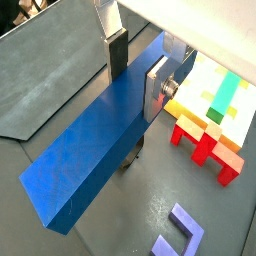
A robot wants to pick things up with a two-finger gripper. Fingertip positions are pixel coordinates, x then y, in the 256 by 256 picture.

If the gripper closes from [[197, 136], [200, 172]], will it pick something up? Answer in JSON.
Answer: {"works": false, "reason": "slips"}

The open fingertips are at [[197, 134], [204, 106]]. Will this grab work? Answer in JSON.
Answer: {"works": false, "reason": "finger_hits_object"}

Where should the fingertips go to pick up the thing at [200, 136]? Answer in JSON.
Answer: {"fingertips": [[205, 124], [208, 157]]}

